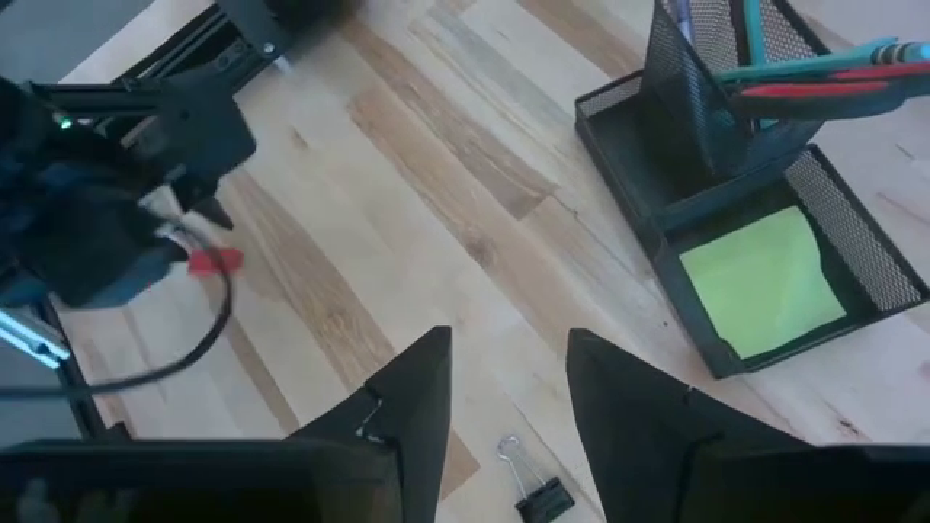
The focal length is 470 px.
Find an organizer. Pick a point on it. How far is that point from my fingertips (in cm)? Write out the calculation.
Where the fingertips would meet: pixel (512, 344), depth ≈ 10.9 cm
Organizer: pixel (702, 175), depth ≈ 30.9 cm
Forward = object depth − fingertip depth = 30.9 − 10.9 = 20.0 cm
Right of the fingertips ≈ 14.5 cm
Down from the fingertips ≈ -7.7 cm
Straight-line distance = √(forward² + right² + down²) = √(20.0² + 14.5² + (-7.7)²) = 25.9 cm
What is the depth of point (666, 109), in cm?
32.0
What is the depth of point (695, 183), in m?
0.322
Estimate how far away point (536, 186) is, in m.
0.359
